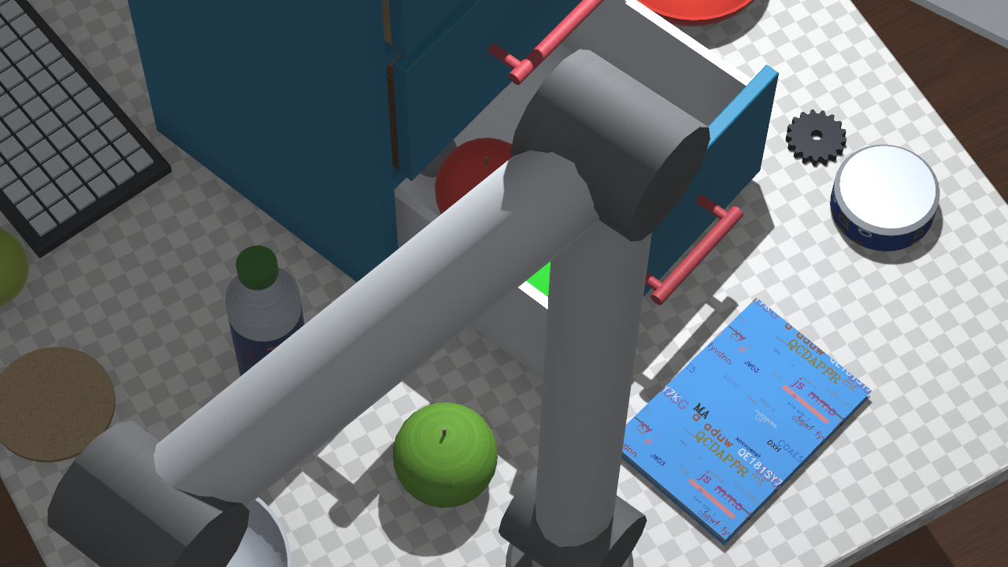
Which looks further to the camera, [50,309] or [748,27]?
[748,27]

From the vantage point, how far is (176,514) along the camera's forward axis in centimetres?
124.8

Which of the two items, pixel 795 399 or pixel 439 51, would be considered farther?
pixel 795 399

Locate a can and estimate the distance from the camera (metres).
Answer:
(884,198), 1.941 metres

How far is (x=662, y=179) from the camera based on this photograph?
1.256 meters

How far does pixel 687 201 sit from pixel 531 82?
222 millimetres

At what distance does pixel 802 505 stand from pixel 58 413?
579 millimetres

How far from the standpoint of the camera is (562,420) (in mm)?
1526

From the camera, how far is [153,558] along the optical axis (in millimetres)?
1244

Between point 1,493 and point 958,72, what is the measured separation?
130.2 cm

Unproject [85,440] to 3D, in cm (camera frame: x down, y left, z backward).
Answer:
(12.1, 32.3, -186.9)

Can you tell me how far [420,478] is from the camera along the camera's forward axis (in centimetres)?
179.7

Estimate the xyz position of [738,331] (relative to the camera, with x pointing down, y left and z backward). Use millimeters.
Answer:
(38, -185, -1909)

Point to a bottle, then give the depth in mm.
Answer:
[261,306], 1770 mm

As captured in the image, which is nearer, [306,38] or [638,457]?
[306,38]

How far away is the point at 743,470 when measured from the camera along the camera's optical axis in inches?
72.93

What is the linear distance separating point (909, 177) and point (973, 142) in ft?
3.692

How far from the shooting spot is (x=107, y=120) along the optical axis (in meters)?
1.995

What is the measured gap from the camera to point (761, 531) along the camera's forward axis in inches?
72.47
